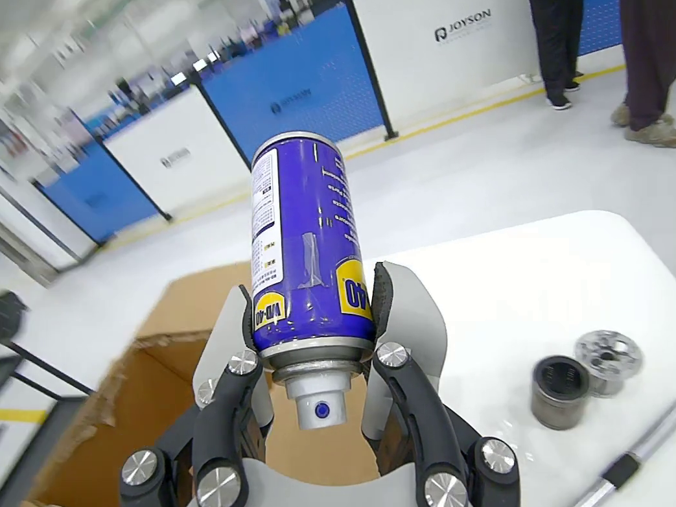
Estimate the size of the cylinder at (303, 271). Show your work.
True span: about 11.1 cm
Endpoints: (280, 134), (329, 425)
Span in pixels = sqrt((329 - 280)^2 + (425 - 134)^2) = 295 px
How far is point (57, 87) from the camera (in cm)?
353.1
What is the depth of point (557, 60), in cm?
185.2
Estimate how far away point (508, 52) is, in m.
2.326
